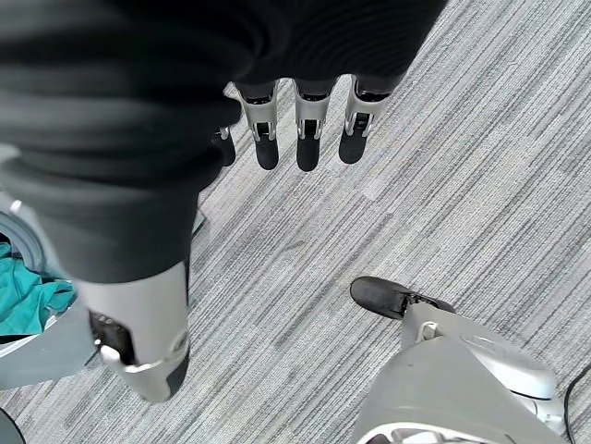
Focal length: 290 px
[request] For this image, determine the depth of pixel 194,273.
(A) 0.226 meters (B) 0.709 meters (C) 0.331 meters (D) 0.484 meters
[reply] (B)
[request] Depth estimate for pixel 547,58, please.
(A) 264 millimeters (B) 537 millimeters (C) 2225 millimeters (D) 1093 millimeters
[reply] (B)
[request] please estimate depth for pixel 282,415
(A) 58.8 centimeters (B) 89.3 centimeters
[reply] (A)
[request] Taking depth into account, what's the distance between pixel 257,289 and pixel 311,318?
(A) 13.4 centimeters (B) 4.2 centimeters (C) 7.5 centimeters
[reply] (A)
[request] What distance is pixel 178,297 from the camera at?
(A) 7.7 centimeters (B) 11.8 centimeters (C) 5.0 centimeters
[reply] (A)
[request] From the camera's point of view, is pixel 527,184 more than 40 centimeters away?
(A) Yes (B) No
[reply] (A)
